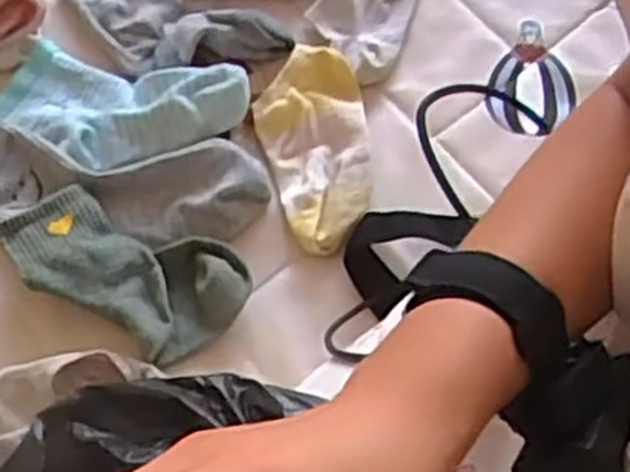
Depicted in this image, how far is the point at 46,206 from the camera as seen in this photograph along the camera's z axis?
2.057 feet

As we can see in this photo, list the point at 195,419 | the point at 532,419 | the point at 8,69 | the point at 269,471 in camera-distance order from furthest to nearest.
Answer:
the point at 8,69 → the point at 195,419 → the point at 532,419 → the point at 269,471

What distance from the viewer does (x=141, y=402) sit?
460 millimetres

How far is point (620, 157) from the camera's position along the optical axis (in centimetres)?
37.8

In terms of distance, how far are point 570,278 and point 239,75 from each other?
14.38 inches

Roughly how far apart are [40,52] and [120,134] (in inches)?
3.78

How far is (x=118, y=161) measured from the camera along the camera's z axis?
66.7cm

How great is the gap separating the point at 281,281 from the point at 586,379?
12.99 inches

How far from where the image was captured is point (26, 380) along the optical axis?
58.8cm

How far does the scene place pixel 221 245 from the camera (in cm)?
63.8

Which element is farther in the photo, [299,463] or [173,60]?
[173,60]

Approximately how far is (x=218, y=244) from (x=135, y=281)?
0.062 meters

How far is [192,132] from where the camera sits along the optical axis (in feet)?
2.162

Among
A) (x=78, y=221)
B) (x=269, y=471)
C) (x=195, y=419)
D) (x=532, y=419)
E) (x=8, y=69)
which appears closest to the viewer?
(x=269, y=471)

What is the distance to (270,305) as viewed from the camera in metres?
0.645

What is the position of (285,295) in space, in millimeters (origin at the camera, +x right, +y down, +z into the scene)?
(-20, 41, 647)

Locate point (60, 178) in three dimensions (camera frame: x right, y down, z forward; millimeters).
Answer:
(-181, -41, 655)

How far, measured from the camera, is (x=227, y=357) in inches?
24.93

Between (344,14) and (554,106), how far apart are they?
0.588 ft

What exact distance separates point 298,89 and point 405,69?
90mm

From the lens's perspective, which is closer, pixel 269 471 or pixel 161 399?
pixel 269 471

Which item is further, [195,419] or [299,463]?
[195,419]

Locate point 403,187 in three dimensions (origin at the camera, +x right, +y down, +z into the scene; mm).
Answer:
(63, -34, 664)
